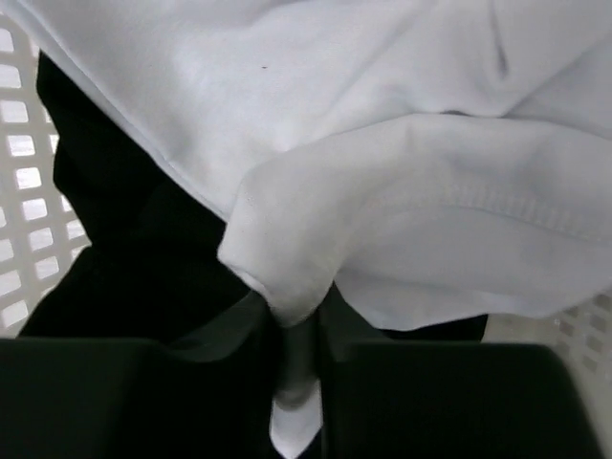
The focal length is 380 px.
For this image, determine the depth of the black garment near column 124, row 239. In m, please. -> 0.14
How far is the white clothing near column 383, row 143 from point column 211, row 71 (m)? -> 0.06
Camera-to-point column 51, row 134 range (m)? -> 0.13
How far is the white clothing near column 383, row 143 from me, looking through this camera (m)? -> 0.12
